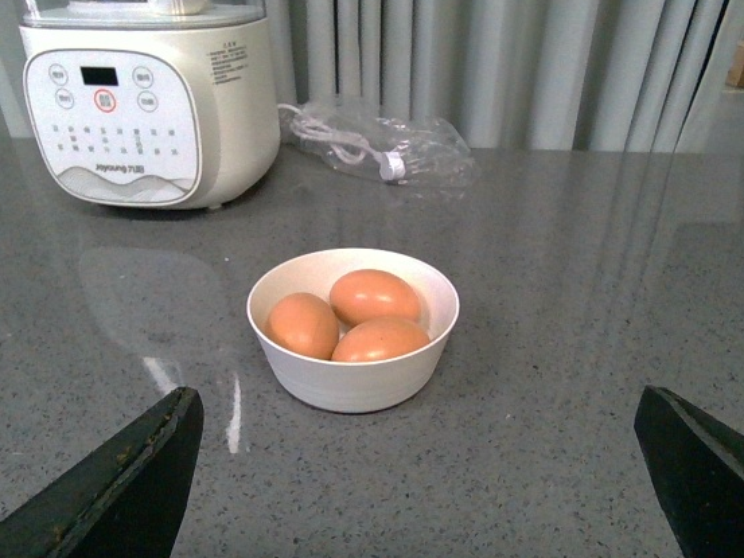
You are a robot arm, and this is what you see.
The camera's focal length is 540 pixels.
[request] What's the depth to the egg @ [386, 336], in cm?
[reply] ~27.5 centimeters
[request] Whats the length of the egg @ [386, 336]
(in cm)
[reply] ~4.8 centimeters
